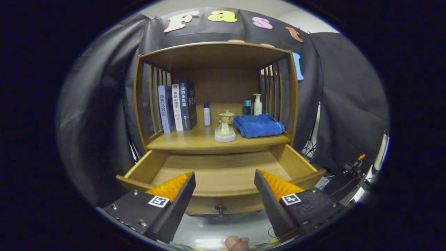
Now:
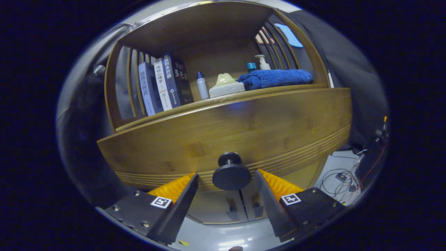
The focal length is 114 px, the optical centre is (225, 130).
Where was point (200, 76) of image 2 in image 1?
[206, 106]
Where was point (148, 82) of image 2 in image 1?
[166, 104]
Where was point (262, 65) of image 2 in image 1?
[256, 103]
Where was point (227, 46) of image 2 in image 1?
[233, 76]
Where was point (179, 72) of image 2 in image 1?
[191, 99]
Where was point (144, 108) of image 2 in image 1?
[162, 126]
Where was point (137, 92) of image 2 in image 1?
[156, 109]
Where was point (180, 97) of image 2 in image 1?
[190, 122]
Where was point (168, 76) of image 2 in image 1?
[183, 104]
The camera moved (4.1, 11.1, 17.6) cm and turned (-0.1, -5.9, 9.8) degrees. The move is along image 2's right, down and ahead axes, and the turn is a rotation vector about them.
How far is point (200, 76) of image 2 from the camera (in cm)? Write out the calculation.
Match in image 1: (206, 106)
Lens distortion: too large to triangulate
Estimated depth ≈ 39.5 cm
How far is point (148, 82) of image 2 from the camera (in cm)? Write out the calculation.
Match in image 1: (166, 104)
Lens distortion: too large to triangulate
Estimated depth ≈ 30.5 cm
